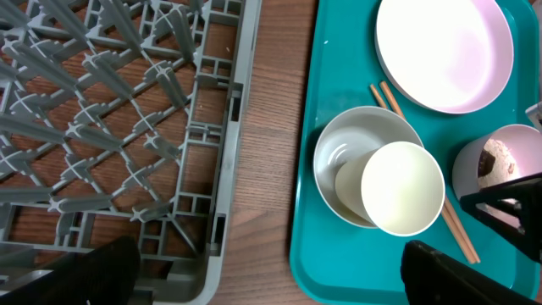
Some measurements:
**What would the coordinates of the white cup be in the camera's reference frame (x right, y up, z backward), in cm?**
[11.1, -3.0, -23.2]

